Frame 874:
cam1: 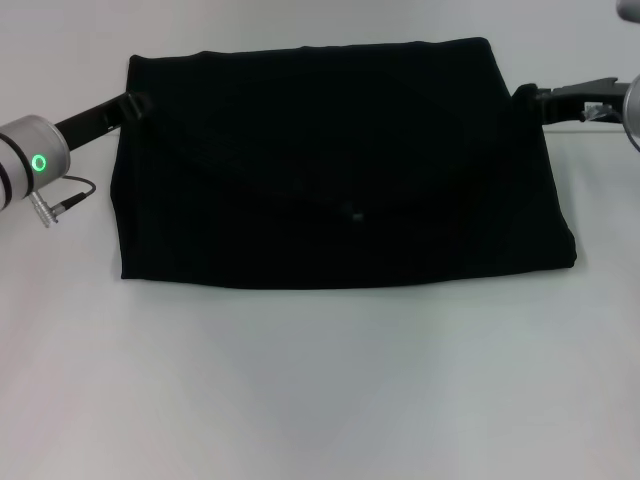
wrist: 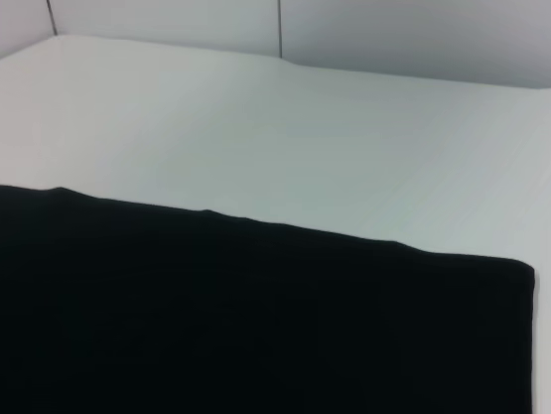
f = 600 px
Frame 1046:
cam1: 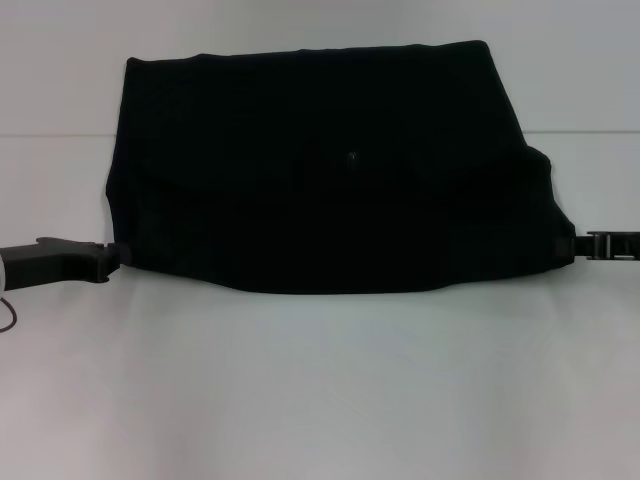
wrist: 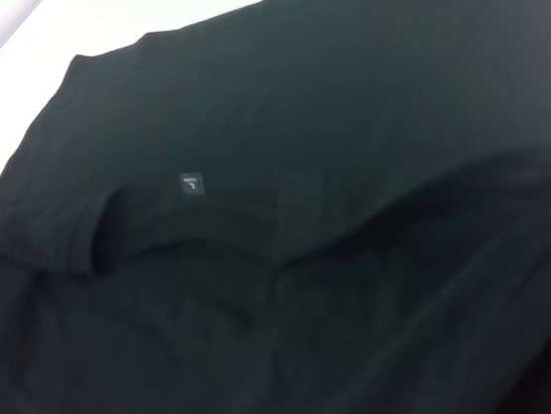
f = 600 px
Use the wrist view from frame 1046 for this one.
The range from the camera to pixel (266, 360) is thirty centimetres.
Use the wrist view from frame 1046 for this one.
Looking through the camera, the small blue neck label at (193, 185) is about forty-three centimetres away.
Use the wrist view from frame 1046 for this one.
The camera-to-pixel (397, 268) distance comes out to thirty-one centimetres.
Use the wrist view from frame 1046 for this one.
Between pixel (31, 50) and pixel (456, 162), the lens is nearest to pixel (456, 162).
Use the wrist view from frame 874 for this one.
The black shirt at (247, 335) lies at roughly forty centimetres from the camera.
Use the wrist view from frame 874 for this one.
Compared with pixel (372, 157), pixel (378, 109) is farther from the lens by ten centimetres.
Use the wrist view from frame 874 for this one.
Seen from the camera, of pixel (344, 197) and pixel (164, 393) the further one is pixel (344, 197).
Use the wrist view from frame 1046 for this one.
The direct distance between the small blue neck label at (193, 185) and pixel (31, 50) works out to forty-nine centimetres.
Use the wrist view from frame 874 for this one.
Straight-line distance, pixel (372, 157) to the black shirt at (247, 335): twenty-eight centimetres.
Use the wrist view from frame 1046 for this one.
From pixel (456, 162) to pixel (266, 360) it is fourteen centimetres.
